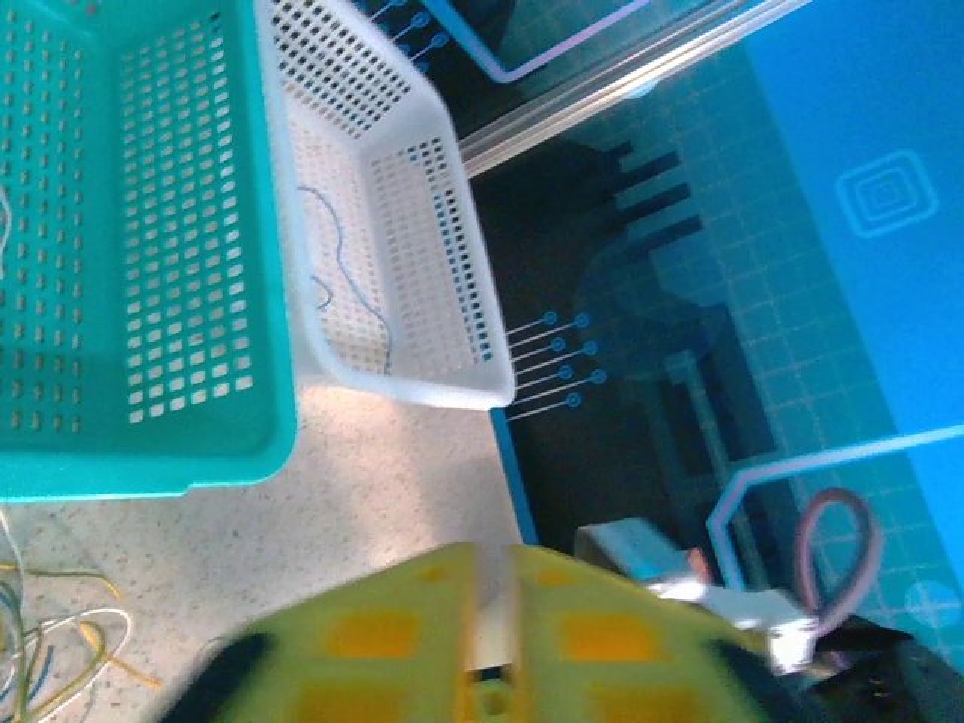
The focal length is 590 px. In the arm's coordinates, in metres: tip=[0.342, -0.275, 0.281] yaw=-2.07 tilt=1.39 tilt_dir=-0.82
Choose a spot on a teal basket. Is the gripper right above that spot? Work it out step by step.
Teal basket: pixel (145, 365)
Where the gripper would land: left of the picture
Error right in the picture ≈ 0.028 m
Error up in the picture ≈ 0.168 m
Picture right, in the arm's axes = (cos(yaw), sin(yaw)) = (cos(-2.07), sin(-2.07)) = (-0.479, -0.878)
Picture up, in the arm's axes = (-sin(yaw), cos(yaw)) = (0.878, -0.479)
Move = error right * picture right + error up * picture up = 0.028 * (-0.479, -0.878) + 0.168 * (0.878, -0.479) = (0.134, -0.105) m
Target = tip + move = (0.342, -0.275) + (0.134, -0.105) = (0.476, -0.380) m
Distance to move = sqrt(0.134^2 + (-0.105)^2) = 0.170 m
Lined up (within 0.02 m)? 0.170 >= 0.02, so no
